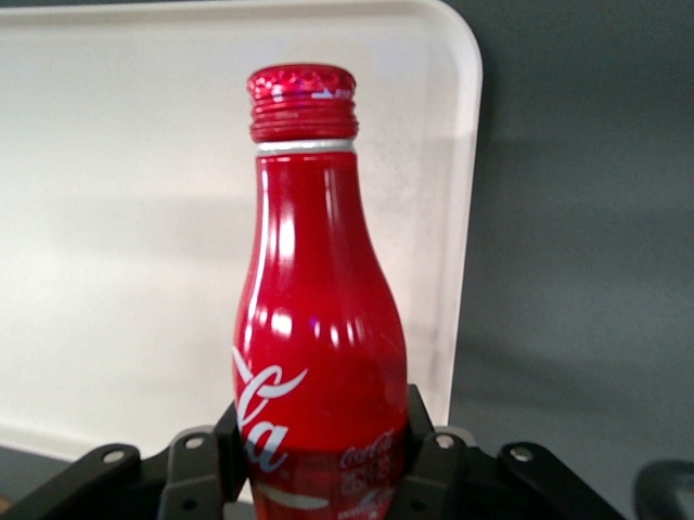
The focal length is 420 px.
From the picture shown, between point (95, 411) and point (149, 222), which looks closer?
point (149, 222)

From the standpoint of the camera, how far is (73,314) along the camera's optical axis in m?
0.265

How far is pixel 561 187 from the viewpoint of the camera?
19.1 centimetres

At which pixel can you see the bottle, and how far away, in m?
(316, 326), 0.101 m

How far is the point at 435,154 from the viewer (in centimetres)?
19.8

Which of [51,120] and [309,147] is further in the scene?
[51,120]

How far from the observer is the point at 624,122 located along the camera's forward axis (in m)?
0.180

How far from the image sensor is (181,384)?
0.258 meters

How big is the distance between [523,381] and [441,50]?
166mm

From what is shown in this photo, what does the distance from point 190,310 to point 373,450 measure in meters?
0.170

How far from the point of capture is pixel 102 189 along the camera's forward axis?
0.241 meters

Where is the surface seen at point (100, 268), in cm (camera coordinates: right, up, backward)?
(-15.3, -0.5, -25.3)

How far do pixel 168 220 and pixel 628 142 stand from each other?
233 mm

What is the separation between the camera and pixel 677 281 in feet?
0.617

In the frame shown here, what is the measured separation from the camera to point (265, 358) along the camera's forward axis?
0.103m

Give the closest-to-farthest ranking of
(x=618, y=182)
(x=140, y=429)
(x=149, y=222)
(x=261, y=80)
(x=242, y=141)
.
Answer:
1. (x=261, y=80)
2. (x=618, y=182)
3. (x=242, y=141)
4. (x=149, y=222)
5. (x=140, y=429)

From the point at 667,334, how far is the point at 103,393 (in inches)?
12.82

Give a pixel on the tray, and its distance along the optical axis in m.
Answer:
(120, 216), 0.242 m

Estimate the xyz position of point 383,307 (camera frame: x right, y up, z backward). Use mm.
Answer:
(8, -12, -110)
